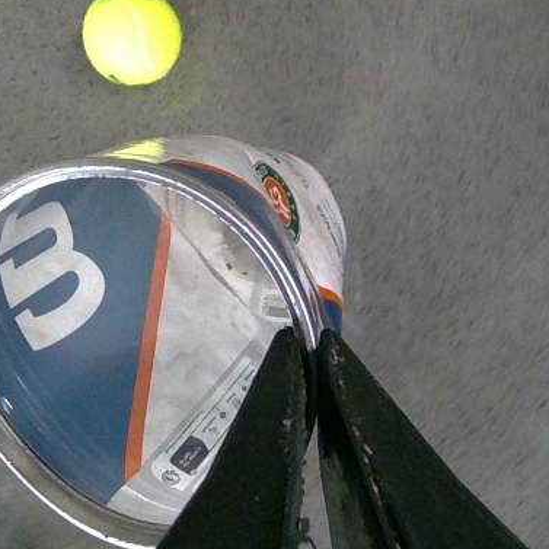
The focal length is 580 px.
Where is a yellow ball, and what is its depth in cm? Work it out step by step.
Position in the image: (130, 32)
Edge pixels: (84, 29), (180, 43)
Size in pixels = sqrt((180 - 84)^2 + (43 - 29)^2) = 97 px
Real size: about 6.6 cm
Depth = focal length * real size / size in pixels = 580 * 6.6 / 97 = 39.5 cm
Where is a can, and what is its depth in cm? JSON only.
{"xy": [118, 289], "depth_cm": 14.8}
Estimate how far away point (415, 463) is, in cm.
7.0
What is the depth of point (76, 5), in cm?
46.9
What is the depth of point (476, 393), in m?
0.361
